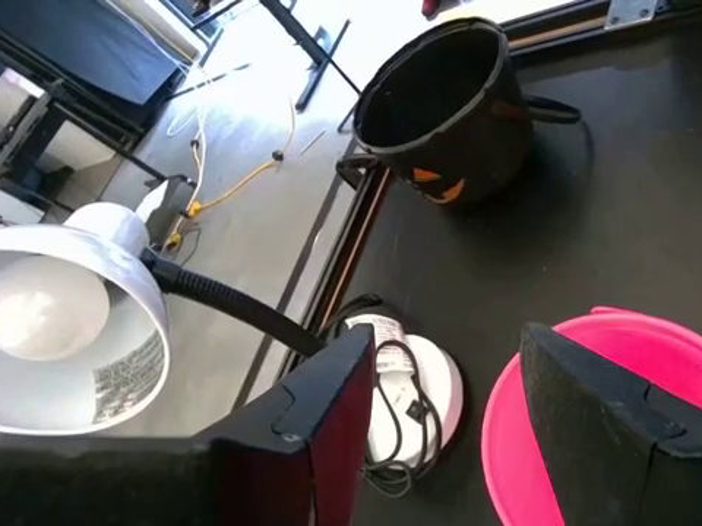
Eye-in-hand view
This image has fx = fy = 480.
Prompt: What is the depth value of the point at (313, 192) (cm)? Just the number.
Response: 236.2

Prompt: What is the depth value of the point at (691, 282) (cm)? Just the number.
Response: 34.6

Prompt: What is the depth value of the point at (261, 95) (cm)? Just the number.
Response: 338.6

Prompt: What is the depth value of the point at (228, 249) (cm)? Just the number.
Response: 261.4

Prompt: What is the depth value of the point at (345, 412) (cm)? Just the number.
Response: 7.7

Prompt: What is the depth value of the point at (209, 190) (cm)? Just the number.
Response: 314.6

